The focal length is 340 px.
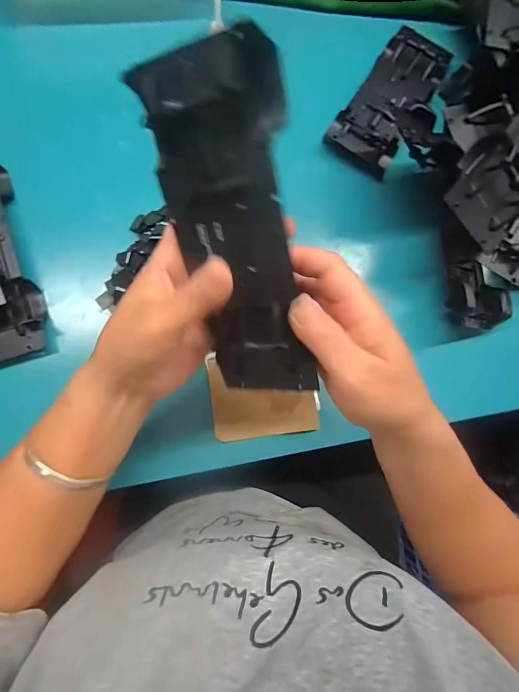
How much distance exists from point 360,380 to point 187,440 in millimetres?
202

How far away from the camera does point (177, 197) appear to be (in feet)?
0.624

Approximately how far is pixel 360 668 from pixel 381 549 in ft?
0.899

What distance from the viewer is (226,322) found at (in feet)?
0.710

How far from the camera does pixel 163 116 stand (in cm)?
16.6

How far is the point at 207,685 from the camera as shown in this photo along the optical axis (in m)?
0.171

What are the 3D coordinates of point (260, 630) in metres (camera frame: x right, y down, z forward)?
(0.000, 0.173, 0.207)

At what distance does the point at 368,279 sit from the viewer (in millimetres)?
416

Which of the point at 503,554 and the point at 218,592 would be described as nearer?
the point at 218,592

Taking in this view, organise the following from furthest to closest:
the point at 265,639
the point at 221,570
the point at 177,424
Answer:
the point at 177,424 → the point at 221,570 → the point at 265,639

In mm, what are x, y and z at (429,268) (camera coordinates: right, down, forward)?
(186, -84, 370)

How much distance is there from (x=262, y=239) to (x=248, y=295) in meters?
0.034

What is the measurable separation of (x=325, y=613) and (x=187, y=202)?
25.9 centimetres

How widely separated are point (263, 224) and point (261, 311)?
0.163 feet

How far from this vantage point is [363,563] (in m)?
0.242

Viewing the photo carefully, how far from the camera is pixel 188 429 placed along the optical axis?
0.330 metres

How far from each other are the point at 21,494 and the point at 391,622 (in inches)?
9.74

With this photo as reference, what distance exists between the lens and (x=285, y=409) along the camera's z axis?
321 mm

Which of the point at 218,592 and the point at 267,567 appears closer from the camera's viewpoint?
the point at 218,592

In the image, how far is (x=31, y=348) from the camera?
30.2 cm

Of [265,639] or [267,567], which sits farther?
[267,567]

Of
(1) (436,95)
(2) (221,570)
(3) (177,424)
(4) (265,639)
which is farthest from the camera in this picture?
(1) (436,95)

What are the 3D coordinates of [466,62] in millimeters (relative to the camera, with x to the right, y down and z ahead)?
(247, -338, 404)
